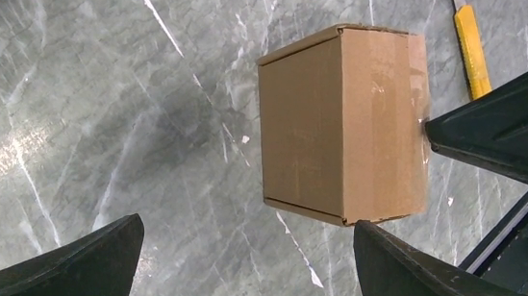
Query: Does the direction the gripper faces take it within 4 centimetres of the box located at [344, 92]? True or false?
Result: False.
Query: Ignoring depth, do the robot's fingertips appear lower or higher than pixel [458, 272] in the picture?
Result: The robot's fingertips are higher in the picture.
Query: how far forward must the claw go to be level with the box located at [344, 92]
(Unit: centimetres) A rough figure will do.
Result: 9 centimetres in the pointing direction.
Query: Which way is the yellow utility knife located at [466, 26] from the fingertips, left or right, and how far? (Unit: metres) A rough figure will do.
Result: Looks like 0.21 metres to the right.
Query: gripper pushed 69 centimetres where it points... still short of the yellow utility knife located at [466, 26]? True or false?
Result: False.
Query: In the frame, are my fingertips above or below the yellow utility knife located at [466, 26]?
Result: In the frame, the fingertips are below the yellow utility knife located at [466, 26].
